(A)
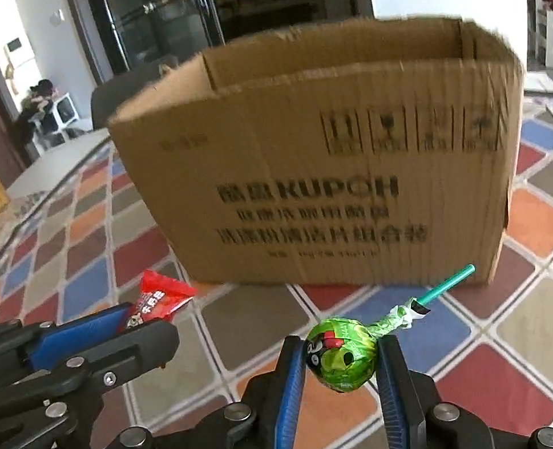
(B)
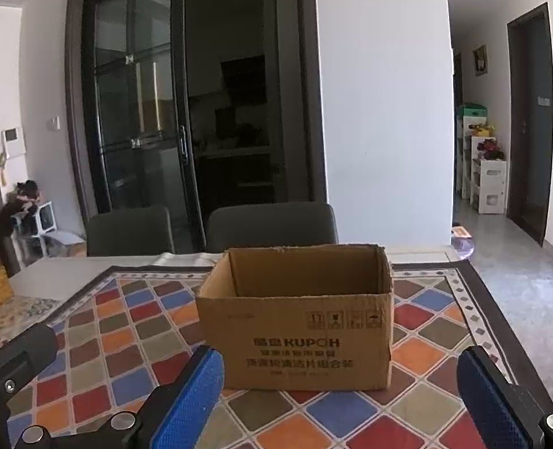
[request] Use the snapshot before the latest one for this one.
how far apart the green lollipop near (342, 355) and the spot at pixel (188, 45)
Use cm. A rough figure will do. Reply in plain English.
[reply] As the crow flies, the green lollipop near (342, 355) to the spot at pixel (188, 45) is 185 centimetres.
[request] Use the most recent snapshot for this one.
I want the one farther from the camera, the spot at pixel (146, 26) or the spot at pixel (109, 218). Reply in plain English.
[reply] From the camera's viewpoint, the farther of the spot at pixel (146, 26) and the spot at pixel (109, 218) is the spot at pixel (146, 26).
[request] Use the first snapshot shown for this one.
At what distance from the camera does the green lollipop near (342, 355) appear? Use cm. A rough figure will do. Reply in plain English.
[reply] The range from the camera to the green lollipop near (342, 355) is 10 centimetres.
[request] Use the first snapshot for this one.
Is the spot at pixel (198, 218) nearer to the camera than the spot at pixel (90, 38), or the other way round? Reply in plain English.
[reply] Of the spot at pixel (90, 38) and the spot at pixel (198, 218), the camera is closer to the spot at pixel (198, 218).
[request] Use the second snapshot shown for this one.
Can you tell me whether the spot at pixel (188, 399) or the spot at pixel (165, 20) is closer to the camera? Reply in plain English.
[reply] Comparing the spot at pixel (188, 399) with the spot at pixel (165, 20), the nearer to the camera is the spot at pixel (188, 399).
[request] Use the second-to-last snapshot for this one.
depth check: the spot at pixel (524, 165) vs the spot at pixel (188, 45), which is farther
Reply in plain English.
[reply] Measured from the camera, the farther of the spot at pixel (524, 165) and the spot at pixel (188, 45) is the spot at pixel (188, 45).
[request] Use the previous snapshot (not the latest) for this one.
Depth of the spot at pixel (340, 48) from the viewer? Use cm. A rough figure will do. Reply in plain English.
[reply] The distance between the lens and the spot at pixel (340, 48) is 26 centimetres.
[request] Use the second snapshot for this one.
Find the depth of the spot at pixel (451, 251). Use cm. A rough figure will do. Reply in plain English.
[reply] The camera sees the spot at pixel (451, 251) at a depth of 79 centimetres.
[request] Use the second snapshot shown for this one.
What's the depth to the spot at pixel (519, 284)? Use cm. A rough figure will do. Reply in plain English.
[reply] The spot at pixel (519, 284) sits 186 centimetres from the camera.
